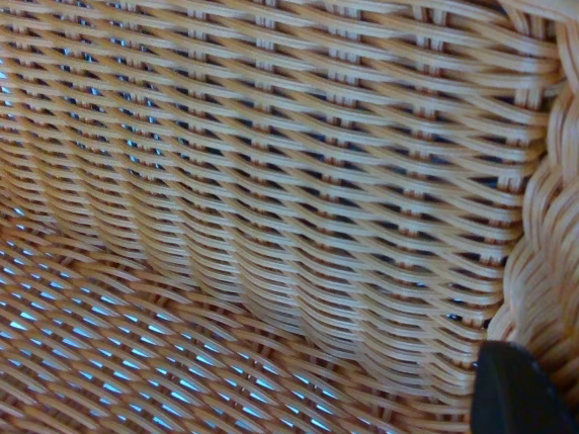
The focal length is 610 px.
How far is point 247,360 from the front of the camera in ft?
0.87

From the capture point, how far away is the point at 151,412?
0.25 metres

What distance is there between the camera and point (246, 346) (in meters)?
0.27

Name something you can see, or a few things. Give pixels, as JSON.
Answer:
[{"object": "brown basket", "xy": [261, 193]}]

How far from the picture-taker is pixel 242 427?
23.9cm

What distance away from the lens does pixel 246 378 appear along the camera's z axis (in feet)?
0.84
